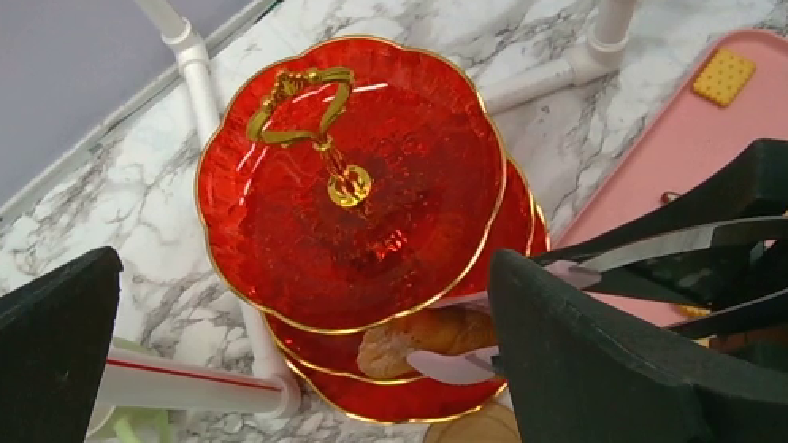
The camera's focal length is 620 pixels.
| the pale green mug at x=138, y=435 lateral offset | 13.8 cm left |
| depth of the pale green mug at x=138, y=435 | 46.7 cm |
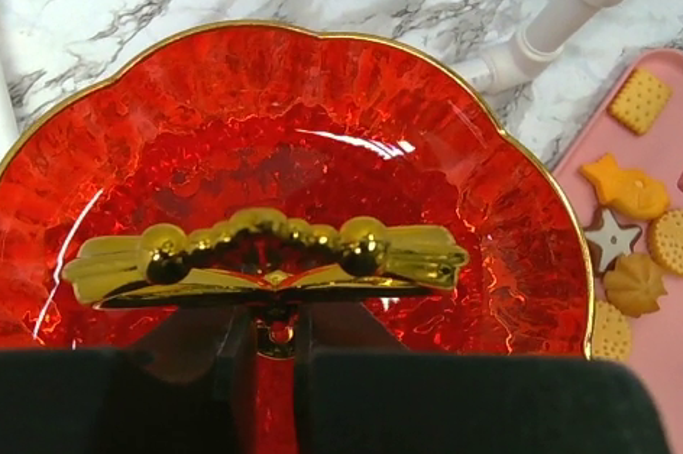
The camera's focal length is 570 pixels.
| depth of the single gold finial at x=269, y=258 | 9.5 cm |
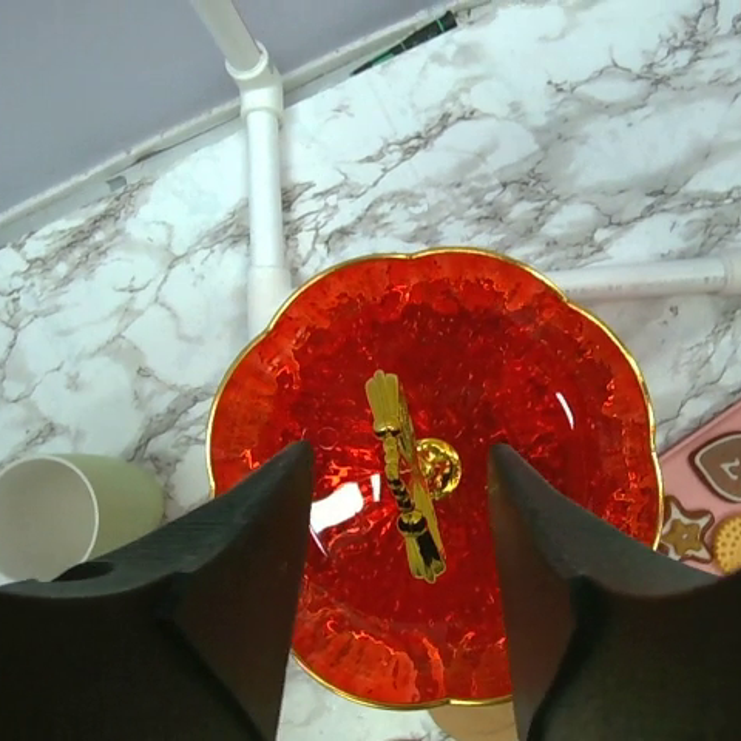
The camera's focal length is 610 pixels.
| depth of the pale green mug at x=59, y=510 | 41.5 cm |
